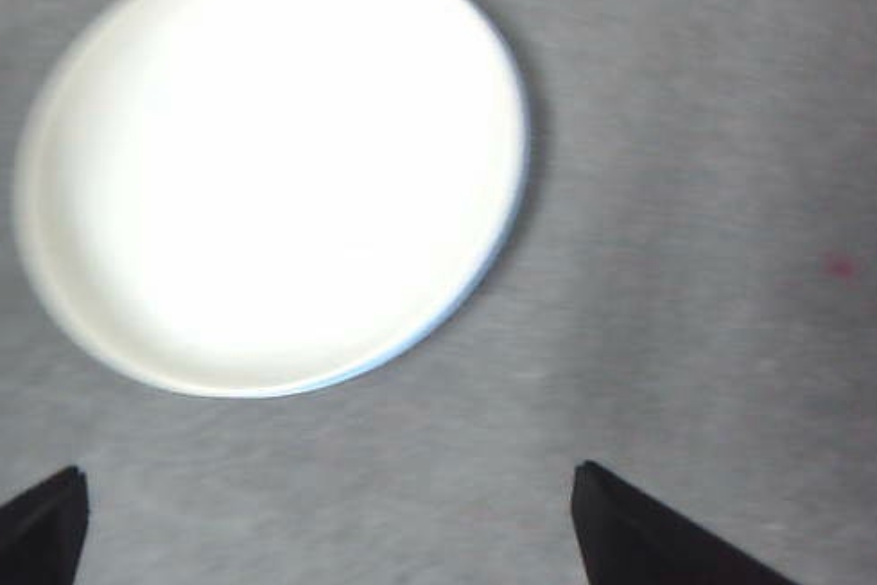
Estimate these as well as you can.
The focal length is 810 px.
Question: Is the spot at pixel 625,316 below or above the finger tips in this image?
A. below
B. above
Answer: B.

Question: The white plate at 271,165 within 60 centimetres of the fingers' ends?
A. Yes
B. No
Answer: A.

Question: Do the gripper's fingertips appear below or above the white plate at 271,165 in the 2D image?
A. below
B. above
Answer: A.

